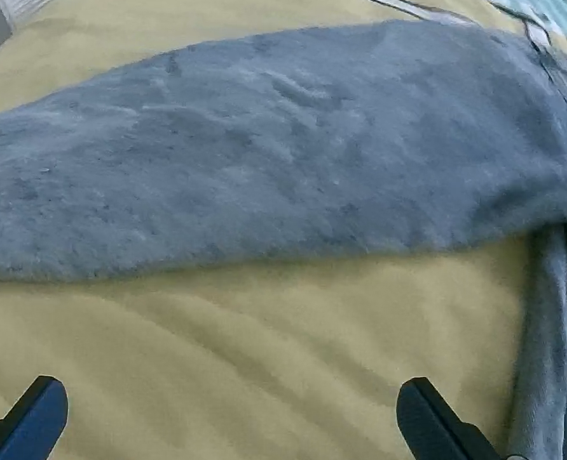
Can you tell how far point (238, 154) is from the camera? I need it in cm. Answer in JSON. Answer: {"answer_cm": 19.4}
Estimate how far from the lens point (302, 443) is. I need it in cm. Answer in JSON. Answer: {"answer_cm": 13.2}
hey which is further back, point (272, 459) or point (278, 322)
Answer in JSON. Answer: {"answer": "point (278, 322)"}
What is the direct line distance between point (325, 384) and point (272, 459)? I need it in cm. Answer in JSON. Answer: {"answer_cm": 3.6}
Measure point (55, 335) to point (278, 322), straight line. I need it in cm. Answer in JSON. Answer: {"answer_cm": 10.1}
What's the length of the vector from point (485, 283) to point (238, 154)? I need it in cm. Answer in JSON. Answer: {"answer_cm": 13.6}
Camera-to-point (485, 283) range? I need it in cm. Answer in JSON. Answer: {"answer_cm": 16.6}
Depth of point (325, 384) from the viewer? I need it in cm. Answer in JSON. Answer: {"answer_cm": 14.4}
